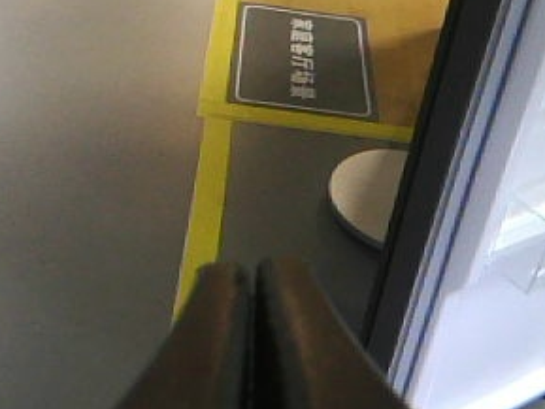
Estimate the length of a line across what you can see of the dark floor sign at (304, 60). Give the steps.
Actual size ~ 29.0 cm
Opposite edges: (237, 52), (369, 68)
Size in pixels = sqrt((369 - 237)**2 + (68 - 52)**2) = 133 px
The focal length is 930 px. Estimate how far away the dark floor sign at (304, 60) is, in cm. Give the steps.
Depth = focal length * actual size / size in pixels = 930 * 29.0 / 133 = 202.8 cm
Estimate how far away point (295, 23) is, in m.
2.159
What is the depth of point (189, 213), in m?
1.536
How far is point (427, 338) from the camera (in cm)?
94.9
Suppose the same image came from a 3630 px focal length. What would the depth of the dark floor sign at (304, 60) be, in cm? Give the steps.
Depth = focal length * actual size / size in pixels = 3630 * 29.0 / 133 = 791.5 cm
